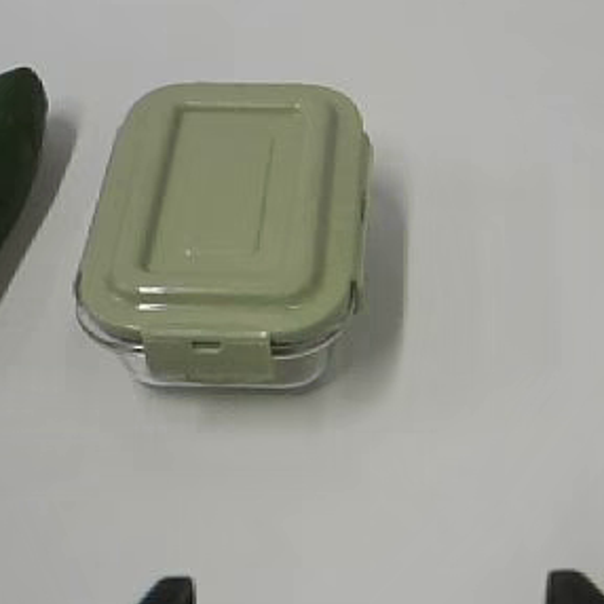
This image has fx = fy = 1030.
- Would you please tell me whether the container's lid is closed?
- Yes, the lid is on the container.
- Quick one: depth of the lunch box at [229, 224] in inches?
- 15.4 in
- open gripper how much for the lunch box at [229, 224] in inches?
- 4.2 in
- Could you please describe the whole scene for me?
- A clear container with a green lid sits on a plain, pale surface. Part of a dark green object is visible at the left edge, and two dark tips, probably the gripper's, show at the bottom edge.
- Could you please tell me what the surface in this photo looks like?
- It is a plain, smooth, pale grey or white surface.
